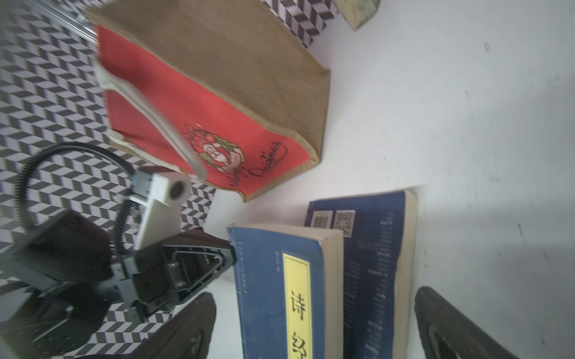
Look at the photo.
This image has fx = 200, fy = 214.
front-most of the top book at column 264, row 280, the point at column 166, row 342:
The point at column 166, row 342
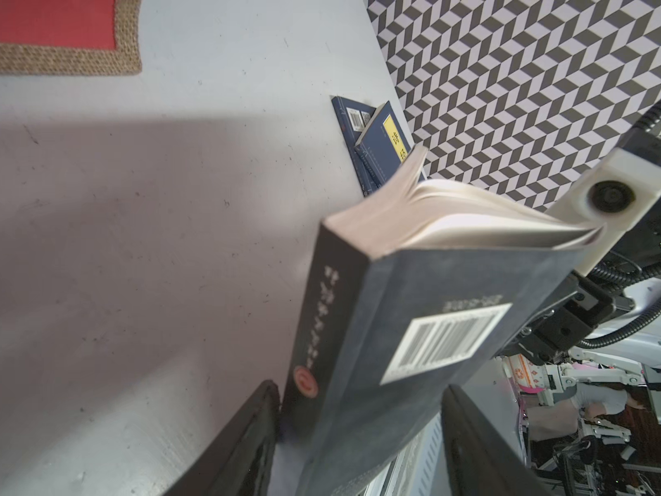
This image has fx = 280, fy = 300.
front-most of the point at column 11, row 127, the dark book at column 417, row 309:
The dark book at column 417, row 309
